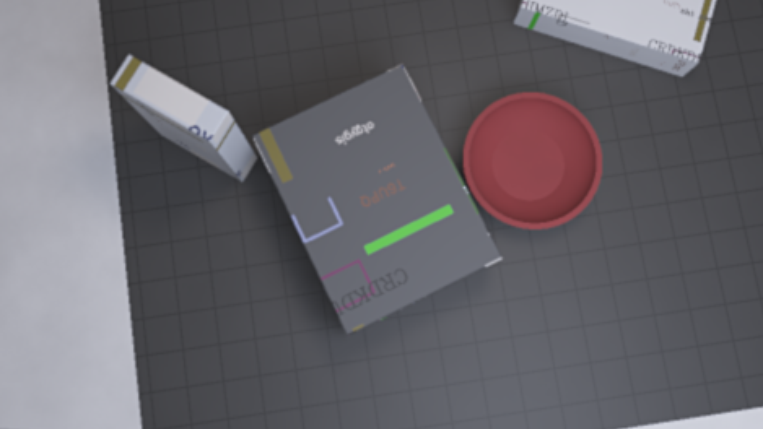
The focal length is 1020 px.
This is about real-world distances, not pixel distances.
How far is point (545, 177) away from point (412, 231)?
About 136 millimeters.
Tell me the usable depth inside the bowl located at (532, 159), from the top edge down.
About 23 millimeters.
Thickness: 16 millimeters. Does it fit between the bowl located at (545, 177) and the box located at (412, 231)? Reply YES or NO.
NO.
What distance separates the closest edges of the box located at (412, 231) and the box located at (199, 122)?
About 5 millimeters.
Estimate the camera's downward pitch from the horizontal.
About 83°.
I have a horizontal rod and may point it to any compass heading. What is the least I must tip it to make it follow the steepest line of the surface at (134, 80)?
About 0°.
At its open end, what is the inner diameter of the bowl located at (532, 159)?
About 99 millimeters.
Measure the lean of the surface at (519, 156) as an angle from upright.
About 90°.
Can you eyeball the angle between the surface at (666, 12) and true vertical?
About 90°.
